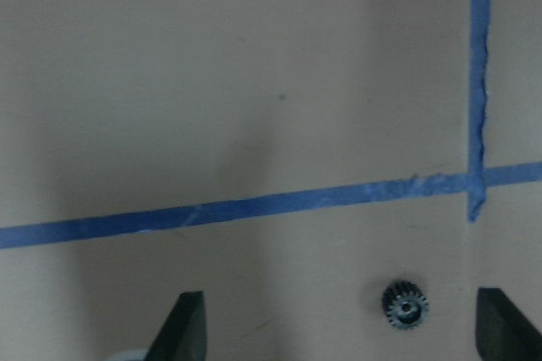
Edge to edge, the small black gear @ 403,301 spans 0.8 in.
